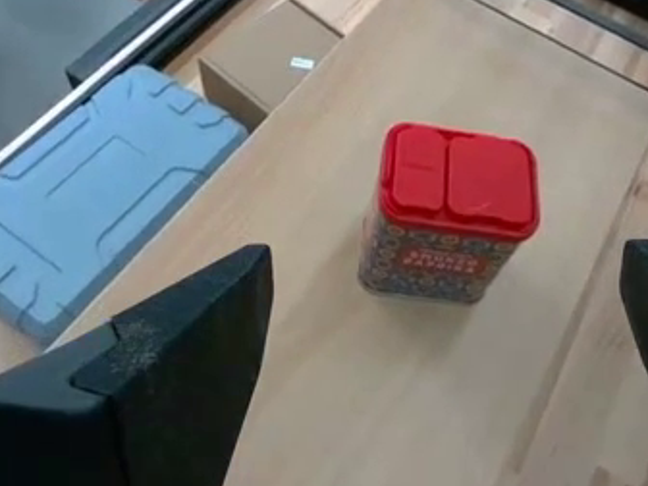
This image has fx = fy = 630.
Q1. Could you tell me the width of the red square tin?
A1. About 6.5 cm, judging by the image.

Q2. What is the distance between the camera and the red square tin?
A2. Estimated at 24.7 cm.

